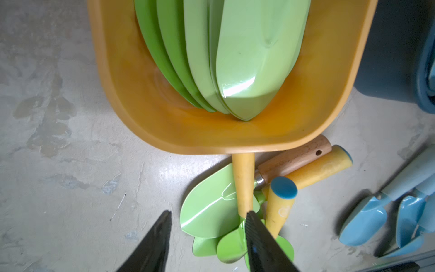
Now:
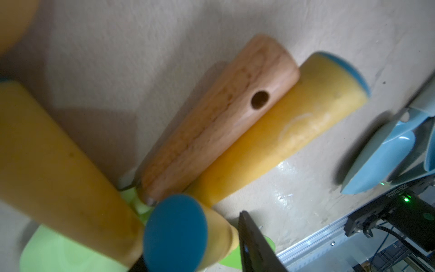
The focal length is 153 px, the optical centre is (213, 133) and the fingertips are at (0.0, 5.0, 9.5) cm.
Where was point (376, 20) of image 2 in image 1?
[359, 140]
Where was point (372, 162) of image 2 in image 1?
[360, 225]
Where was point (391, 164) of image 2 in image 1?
[372, 231]
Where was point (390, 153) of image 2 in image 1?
[371, 222]
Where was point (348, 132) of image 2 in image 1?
[345, 193]
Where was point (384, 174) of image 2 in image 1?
[368, 238]
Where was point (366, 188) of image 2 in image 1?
[356, 243]
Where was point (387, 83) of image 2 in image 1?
[366, 171]
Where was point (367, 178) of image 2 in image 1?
[357, 237]
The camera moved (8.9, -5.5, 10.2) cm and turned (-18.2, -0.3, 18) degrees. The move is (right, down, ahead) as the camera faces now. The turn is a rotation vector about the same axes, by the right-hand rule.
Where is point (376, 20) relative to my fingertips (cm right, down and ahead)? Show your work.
Same point in image 1: (359, 140)
Lens distortion: small, but non-square pixels can throw off triangulation
Depth by eye ≈ 8.6 cm
Right of the camera ≈ 9.3 cm
Down from the camera ≈ -6.0 cm
From the fingertips = (right, down, depth) − fingertips = (9.3, -6.0, 8.6) − (0.0, 5.0, 9.5) = (9.3, -11.0, -0.9) cm
Would closing now pinch that exact spot? no
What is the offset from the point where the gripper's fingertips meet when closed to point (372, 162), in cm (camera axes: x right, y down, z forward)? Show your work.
Same point in image 1: (360, 225)
Lens distortion: small, but non-square pixels can throw off triangulation
Depth by eye ≈ 15.1 cm
Right of the camera ≈ 15.8 cm
Down from the camera ≈ 2.7 cm
From the fingertips = (right, down, depth) − fingertips = (15.8, 2.7, 15.1) − (0.0, 5.0, 9.5) = (15.8, -2.3, 5.6) cm
Would closing now pinch that exact spot? no
